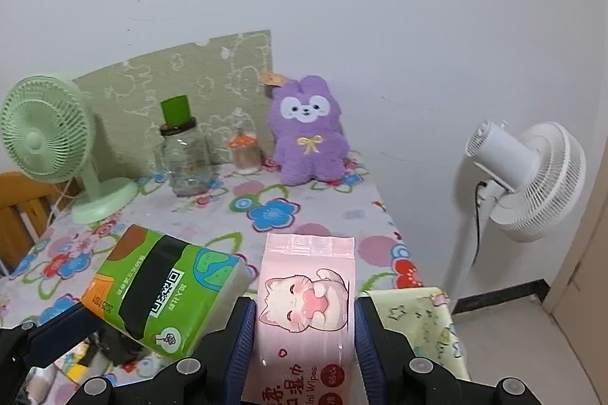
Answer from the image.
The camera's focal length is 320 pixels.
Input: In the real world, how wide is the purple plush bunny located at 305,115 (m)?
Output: 0.124 m
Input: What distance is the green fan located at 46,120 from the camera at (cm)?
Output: 37.2 cm
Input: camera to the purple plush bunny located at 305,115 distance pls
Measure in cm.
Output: 54.4 cm
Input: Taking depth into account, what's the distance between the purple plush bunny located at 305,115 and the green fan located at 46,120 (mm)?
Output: 465 mm
